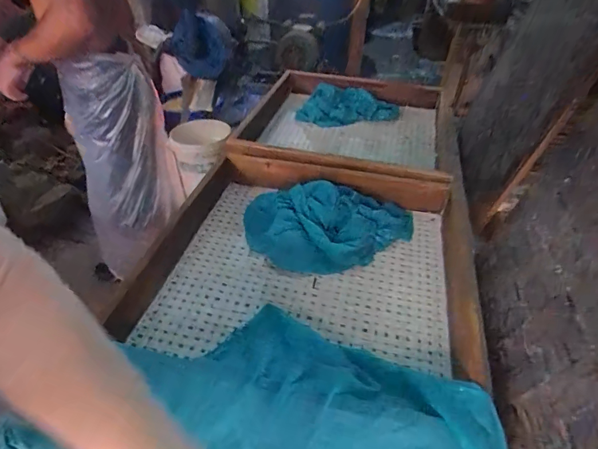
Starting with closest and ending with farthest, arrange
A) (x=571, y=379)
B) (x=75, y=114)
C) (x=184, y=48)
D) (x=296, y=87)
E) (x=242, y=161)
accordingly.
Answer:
1. (x=571, y=379)
2. (x=242, y=161)
3. (x=75, y=114)
4. (x=296, y=87)
5. (x=184, y=48)

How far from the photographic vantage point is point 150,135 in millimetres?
1218

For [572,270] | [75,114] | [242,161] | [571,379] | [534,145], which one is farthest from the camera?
[75,114]

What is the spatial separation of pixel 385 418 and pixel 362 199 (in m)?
0.456

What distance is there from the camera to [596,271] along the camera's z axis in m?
0.440

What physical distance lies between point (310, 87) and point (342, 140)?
0.966ft

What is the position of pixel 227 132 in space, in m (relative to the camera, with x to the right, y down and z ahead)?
(-0.354, -0.459, 1.953)

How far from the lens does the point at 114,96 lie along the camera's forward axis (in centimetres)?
101.9

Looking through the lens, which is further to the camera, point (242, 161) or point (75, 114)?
point (75, 114)

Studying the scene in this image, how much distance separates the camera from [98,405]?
1.005 ft

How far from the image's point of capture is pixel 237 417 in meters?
0.448

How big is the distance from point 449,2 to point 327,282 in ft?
7.610

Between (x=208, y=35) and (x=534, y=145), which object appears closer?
(x=534, y=145)

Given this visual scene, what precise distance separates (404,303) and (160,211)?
0.936 meters

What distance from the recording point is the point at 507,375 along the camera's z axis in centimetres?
53.0

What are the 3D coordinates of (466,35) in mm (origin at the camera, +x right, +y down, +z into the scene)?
(1049, -1185, 2465)

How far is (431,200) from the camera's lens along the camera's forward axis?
32.43 inches

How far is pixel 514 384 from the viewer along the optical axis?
0.511m

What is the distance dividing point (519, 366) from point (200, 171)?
5.538 ft

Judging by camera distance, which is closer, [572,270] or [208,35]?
[572,270]

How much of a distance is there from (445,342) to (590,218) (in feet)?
0.853

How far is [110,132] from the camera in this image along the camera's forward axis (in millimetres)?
1088

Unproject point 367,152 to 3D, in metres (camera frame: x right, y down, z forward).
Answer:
(0.188, -0.199, 1.084)
